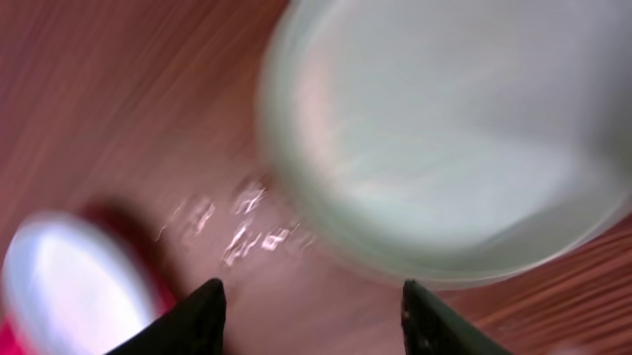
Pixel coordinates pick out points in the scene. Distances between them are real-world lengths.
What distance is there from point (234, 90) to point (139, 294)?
0.600 ft

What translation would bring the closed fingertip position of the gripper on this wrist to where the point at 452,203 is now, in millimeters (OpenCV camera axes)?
(79, -19, 86)

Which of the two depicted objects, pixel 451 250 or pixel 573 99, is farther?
pixel 451 250

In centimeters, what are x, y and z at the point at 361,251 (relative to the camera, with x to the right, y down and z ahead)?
(3.1, 4.9, 20.6)

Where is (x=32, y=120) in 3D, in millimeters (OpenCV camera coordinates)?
(-298, -59, 337)

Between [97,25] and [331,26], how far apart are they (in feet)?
0.730

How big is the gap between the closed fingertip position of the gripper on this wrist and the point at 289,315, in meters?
0.156

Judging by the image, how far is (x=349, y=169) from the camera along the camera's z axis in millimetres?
203

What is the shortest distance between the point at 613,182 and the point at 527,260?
0.177 feet

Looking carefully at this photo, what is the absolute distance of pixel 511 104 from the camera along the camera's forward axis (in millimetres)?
164

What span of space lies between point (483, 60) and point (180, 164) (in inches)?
8.84

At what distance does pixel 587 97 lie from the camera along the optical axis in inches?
5.96

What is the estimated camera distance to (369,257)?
205 mm

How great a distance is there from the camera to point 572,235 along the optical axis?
0.160 metres

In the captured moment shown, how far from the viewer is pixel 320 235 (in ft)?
0.711

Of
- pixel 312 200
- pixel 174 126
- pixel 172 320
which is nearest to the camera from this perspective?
pixel 172 320

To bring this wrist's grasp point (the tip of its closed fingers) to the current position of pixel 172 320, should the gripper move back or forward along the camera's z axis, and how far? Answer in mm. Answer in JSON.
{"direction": "back", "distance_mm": 29}

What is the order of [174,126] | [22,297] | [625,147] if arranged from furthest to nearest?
1. [22,297]
2. [174,126]
3. [625,147]

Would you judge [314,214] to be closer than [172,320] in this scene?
No

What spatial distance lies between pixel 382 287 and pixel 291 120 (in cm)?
12.4

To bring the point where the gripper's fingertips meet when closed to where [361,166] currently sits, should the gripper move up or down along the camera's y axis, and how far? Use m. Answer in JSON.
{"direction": "up", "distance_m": 0.041}

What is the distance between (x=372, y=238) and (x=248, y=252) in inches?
3.85

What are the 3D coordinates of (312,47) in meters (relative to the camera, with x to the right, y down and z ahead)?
(0.000, -0.082, 0.204)

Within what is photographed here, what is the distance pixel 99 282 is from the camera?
0.308 metres

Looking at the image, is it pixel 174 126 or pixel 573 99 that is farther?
pixel 174 126

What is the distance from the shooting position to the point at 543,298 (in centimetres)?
16.8

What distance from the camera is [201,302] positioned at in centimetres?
7.6
